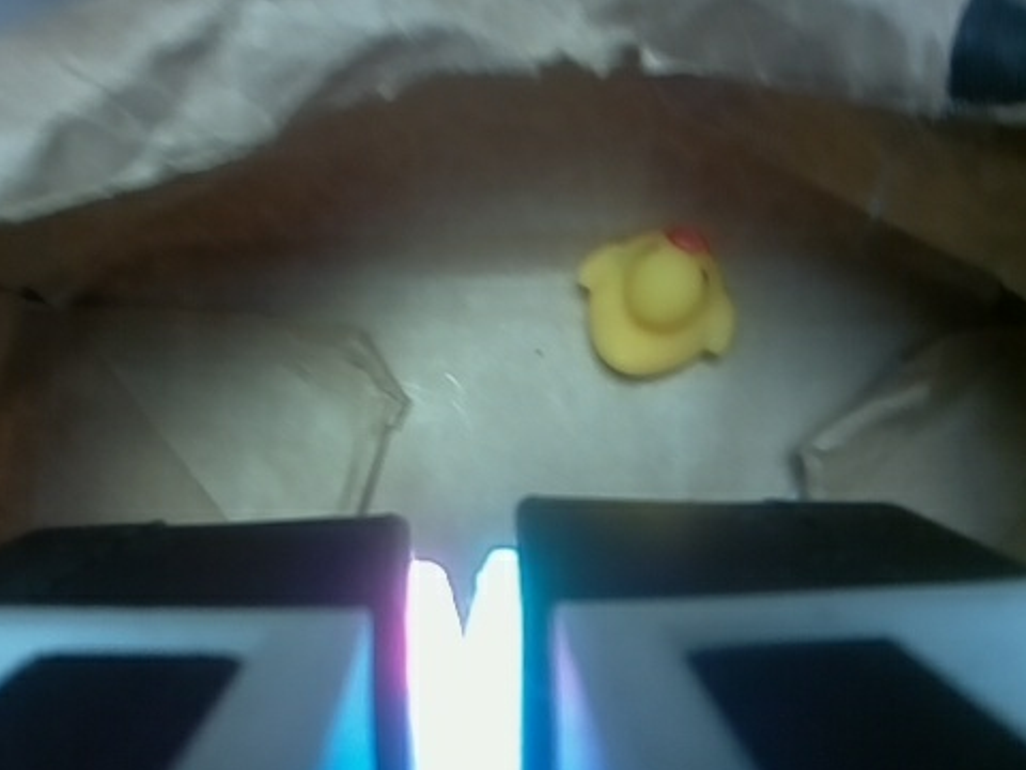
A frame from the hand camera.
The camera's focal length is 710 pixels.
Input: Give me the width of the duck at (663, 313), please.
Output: around 1.3 inches
